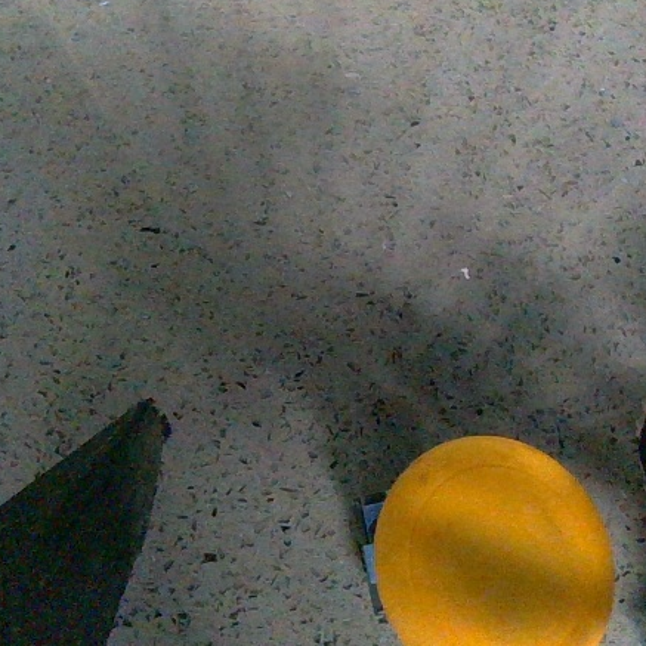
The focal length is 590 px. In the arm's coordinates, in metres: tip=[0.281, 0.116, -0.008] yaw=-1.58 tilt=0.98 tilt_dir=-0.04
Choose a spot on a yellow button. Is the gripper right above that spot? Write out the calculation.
Yellow button: at (494, 543)
Going straight down, the gripper lands at: (358, 486)
Gap right in the image: about 0.013 m
Gap up in the image: about -0.019 m
Image right, in the arm's axes = (cos(yaw), sin(yaw)) = (cos(-1.58), sin(-1.58)) = (-0.009, -1.000)
Image up, in the arm's axes = (-sin(yaw), cos(yaw)) = (1.000, -0.009)
Move = gap right * image right + gap up * image up = 0.013 * (-0.009, -1.000) + (-0.019) * (1.000, -0.009) = (-0.019, -0.013) m
New position = tip + move = (0.281, 0.116) + (-0.019, -0.013) = (0.262, 0.103) m
Distance to move = sqrt((-0.019)^2 + (-0.013)^2) = 0.023 m
Lined up (within 0.02 m)? 0.023 >= 0.02, so no
